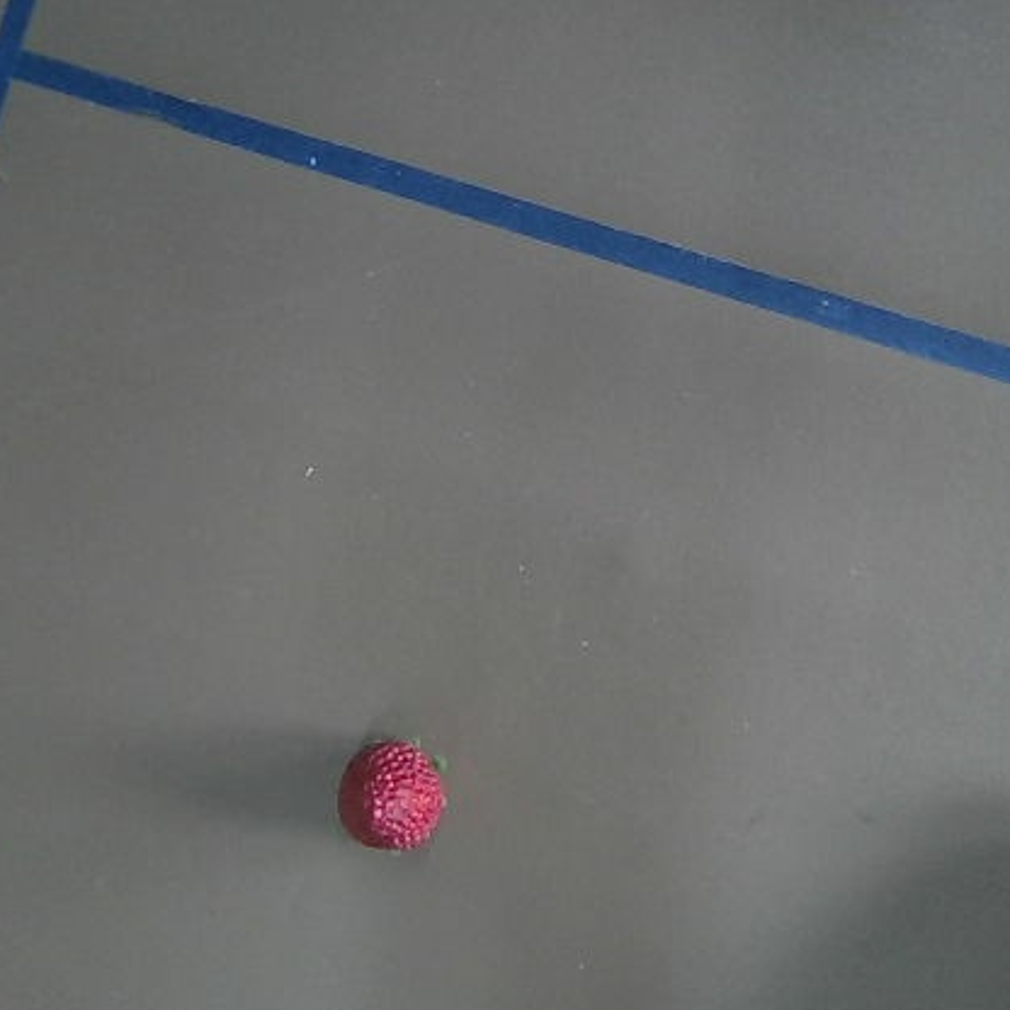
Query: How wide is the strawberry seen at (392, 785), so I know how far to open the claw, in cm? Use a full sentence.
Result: To fit around the strawberry seen at (392, 785), the fingers should spread 3.0 cm.
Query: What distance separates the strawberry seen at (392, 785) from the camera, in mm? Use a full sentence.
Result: From the lens, the strawberry seen at (392, 785) is about 319 mm away.
